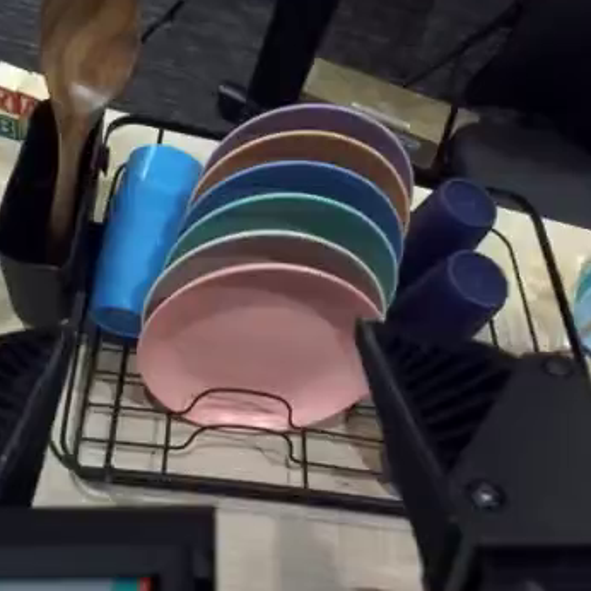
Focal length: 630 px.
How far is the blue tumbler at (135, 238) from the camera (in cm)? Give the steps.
True span: about 16.2 cm
Opposite edges: (102, 328), (169, 146)
Span in the image = sqrt((169 - 102)^2 + (328 - 146)^2) = 194 px
Depth = focal length * true span / span in the image = 630 * 16.2 / 194 = 52.6 cm
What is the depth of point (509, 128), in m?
1.50
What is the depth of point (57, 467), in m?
0.46
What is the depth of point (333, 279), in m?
0.39
